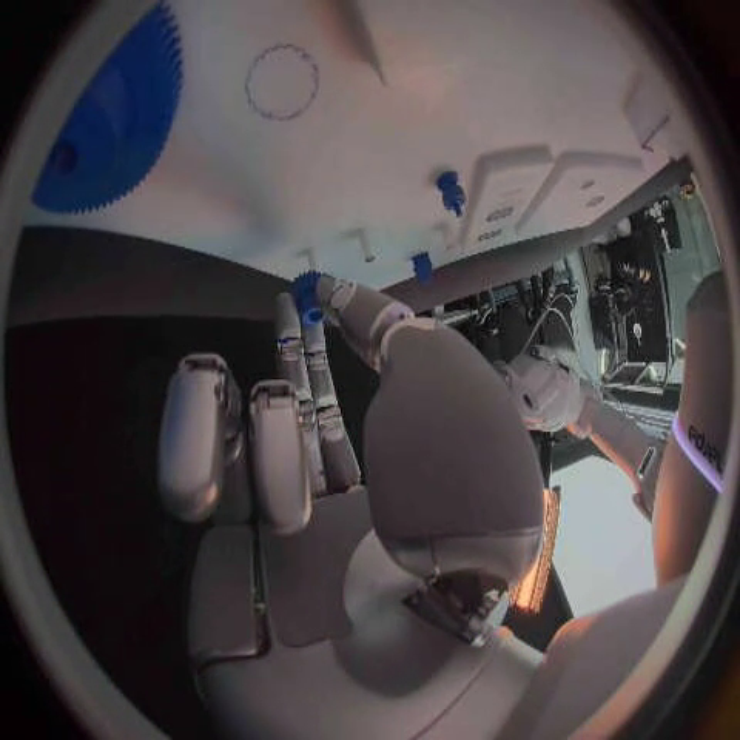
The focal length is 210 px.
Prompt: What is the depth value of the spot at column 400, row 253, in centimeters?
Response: Roughly 19.5 centimeters from the viewpoint.

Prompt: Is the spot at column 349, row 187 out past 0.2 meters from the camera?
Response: No.

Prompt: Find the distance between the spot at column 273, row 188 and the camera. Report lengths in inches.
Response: Looks like 3.2 inches.

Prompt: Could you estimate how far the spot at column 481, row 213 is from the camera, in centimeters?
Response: It's about 13.2 centimeters away.

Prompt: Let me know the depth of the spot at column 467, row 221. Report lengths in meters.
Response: Estimated at 0.147 meters.

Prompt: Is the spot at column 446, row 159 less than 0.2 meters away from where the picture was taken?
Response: Yes.

